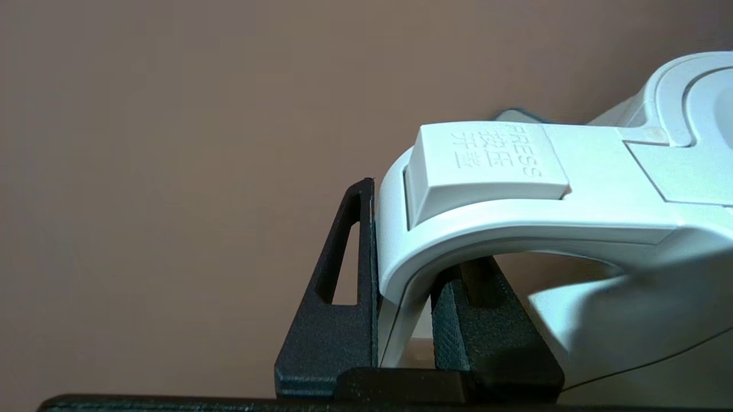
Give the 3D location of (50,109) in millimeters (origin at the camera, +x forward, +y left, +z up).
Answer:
(295, 251, 82)

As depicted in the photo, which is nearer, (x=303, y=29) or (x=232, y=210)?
(x=303, y=29)

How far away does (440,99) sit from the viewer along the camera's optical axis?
39.3 cm

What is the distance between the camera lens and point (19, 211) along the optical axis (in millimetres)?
325

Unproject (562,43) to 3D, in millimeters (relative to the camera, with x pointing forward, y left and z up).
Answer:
(408, -216, 185)

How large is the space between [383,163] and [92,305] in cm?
34.4

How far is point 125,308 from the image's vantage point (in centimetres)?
40.6

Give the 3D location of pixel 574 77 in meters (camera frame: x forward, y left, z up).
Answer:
(0.435, -0.244, 0.157)

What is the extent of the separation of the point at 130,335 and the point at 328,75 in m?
0.365

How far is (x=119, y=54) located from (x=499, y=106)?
36.7cm

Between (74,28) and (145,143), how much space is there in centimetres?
9.5

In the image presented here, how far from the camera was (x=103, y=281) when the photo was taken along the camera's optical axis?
382 millimetres

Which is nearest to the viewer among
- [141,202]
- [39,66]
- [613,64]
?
[39,66]

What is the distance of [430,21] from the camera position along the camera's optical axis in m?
0.351

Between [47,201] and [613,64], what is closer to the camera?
[47,201]

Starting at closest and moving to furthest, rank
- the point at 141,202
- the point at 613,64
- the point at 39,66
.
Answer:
the point at 39,66, the point at 141,202, the point at 613,64

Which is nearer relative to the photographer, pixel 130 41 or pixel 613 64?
pixel 130 41

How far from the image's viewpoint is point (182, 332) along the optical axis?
1.460 ft

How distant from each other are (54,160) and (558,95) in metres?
0.515

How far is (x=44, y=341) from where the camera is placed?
0.397m

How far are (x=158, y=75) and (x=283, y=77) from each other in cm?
10.2

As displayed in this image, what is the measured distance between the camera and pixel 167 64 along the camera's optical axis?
0.996 ft

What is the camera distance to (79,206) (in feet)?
1.111
